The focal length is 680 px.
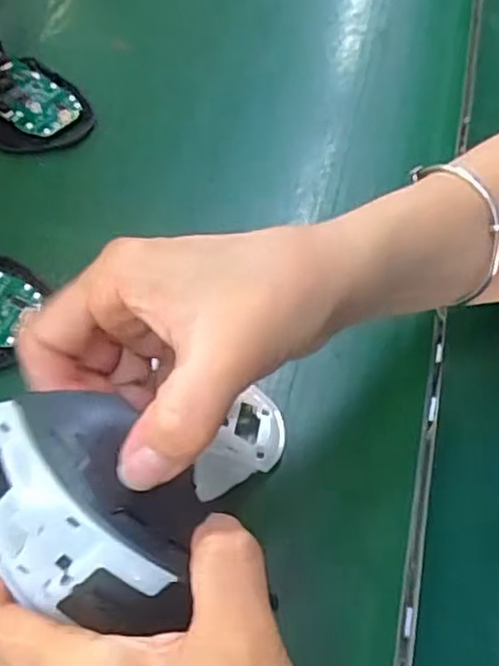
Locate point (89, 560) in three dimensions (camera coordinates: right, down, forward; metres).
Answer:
(-0.048, 0.067, 0.196)

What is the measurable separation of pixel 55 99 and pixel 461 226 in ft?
1.015

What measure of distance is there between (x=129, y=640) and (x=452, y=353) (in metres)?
0.246

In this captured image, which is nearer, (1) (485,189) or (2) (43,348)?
(2) (43,348)

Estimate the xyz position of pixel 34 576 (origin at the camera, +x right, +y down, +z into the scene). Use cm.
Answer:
(-6.8, 7.6, 20.6)

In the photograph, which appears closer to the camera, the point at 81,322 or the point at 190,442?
the point at 190,442

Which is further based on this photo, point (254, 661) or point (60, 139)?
point (60, 139)

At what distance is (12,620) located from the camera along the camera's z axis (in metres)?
0.200

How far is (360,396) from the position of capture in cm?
35.6

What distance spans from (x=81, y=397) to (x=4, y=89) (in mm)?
340

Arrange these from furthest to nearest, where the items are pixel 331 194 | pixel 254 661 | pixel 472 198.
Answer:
pixel 331 194 → pixel 472 198 → pixel 254 661

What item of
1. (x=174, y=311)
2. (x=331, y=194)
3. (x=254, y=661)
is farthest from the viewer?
(x=331, y=194)

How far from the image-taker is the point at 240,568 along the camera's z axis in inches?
7.31

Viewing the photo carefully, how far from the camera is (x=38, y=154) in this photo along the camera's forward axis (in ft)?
1.462

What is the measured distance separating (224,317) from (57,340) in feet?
0.198

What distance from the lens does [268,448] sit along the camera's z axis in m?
0.321

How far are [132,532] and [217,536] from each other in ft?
0.084

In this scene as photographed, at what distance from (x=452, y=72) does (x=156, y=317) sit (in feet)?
1.659

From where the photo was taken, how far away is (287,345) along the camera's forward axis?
221 millimetres

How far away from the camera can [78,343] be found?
0.756 ft

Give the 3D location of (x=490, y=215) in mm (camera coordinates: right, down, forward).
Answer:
(99, -48, 289)

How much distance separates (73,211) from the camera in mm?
432

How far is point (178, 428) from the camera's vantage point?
0.193 metres
